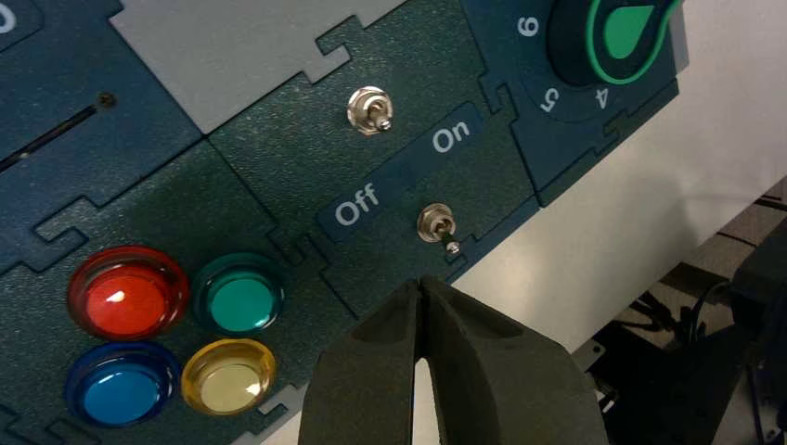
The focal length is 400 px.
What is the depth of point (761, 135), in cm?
40.4
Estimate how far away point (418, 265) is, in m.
0.172
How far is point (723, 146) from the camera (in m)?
0.381
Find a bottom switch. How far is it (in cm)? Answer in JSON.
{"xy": [436, 226], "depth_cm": 16.4}
